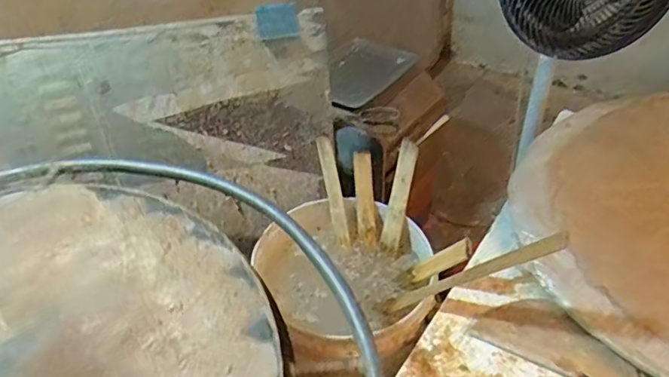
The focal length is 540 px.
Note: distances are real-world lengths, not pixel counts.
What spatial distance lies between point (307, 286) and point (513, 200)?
36.1 centimetres

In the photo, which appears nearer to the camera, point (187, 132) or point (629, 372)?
point (629, 372)

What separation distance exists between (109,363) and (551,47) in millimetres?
877

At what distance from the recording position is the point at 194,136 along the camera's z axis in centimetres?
100.1

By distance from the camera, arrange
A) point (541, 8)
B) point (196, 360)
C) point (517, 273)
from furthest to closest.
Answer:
point (541, 8), point (517, 273), point (196, 360)

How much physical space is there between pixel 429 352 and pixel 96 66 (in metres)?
0.70

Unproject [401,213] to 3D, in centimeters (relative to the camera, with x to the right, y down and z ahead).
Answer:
(11.0, 4.2, 89.6)

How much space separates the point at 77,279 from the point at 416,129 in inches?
41.12

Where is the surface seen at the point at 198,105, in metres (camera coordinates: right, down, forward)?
(-0.245, -0.150, 0.975)

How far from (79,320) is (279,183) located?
1.870 feet

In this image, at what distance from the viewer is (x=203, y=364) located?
0.51 metres

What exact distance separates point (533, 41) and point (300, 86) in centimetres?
43.4

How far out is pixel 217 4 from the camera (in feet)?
4.44

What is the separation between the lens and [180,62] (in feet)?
3.05

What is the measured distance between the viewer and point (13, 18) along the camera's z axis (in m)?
0.95

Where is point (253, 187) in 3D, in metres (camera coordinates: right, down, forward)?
(-0.160, -0.002, 1.071)

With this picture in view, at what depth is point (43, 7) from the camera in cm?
98.4

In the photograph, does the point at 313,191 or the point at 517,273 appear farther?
the point at 313,191

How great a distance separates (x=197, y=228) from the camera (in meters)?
0.66

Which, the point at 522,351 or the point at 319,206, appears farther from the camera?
the point at 319,206

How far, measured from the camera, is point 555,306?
76.0cm

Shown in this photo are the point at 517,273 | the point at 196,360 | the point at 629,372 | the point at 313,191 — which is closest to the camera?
the point at 196,360

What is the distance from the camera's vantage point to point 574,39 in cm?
94.3
